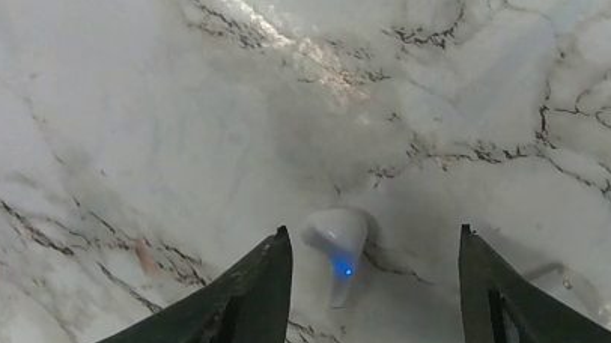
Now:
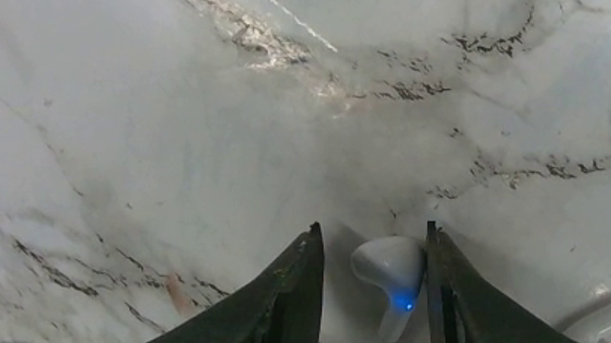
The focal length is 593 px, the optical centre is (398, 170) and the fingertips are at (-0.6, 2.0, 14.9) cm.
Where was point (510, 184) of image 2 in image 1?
[442, 166]
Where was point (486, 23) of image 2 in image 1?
[422, 17]
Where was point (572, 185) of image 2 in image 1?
[498, 170]
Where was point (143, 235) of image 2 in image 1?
[115, 201]
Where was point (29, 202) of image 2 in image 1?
[14, 166]
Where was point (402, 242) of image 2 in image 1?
[347, 214]
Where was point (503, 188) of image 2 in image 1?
[436, 170]
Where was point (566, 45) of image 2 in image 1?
[493, 41]
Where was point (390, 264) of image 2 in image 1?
[335, 233]
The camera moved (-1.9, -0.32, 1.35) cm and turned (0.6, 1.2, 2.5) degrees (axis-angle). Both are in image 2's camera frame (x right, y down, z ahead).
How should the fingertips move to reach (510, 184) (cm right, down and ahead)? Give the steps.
In image 1: (442, 166)
Lens distortion: small
Corrected for the turn = (442, 166) rotated by (-0.6, -1.2, -2.5) degrees = (429, 171)
Parallax in x = 429 - 510 = -81 px
Pixels from centre = 429 - 398 = 31 px
Depth = (focal length * move right - pixels from centre * move ahead) / parallax = (593 * (-1.9) - 31 * 1.35) / (-81) = (-1126.7 - 41.85) / (-81) = -1168.55 / (-81) = 14.4 cm
Right of the camera = (x - centre x) * depth / focal length = (510 - 398) * 14.4 / 593 = 2.7 cm
Down from the camera = (y - centre y) * depth / focal length = (184 - 170) * 14.4 / 593 = 0.3 cm
From the fingertips = (right, down, depth) - fingertips = (2.7, 0.3, 14.4) - (-0.6, 2.0, 14.9) = (3.3, -1.7, -0.5) cm
Between the fingers? maybe
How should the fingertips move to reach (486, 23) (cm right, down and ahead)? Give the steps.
In image 1: (422, 17)
Lens distortion: small
Corrected for the turn = (422, 17) rotated by (-0.6, -1.2, -2.5) degrees = (403, 23)
Parallax in x = 403 - 486 = -83 px
Pixels from centre = 403 - 398 = 5 px
Depth = (focal length * move right - pixels from centre * move ahead) / parallax = (593 * (-1.9) - 5 * 1.35) / (-83) = (-1126.7 - 6.75) / (-83) = -1133.45 / (-83) = 13.7 cm
Right of the camera = (x - centre x) * depth / focal length = (486 - 398) * 13.7 / 593 = 2.0 cm
Down from the camera = (y - centre y) * depth / focal length = (23 - 170) * 13.7 / 593 = -3.4 cm
From the fingertips = (right, down, depth) - fingertips = (2.0, -3.4, 13.7) - (-0.6, 2.0, 14.9) = (2.6, -5.4, -1.2) cm
Between the fingers? no
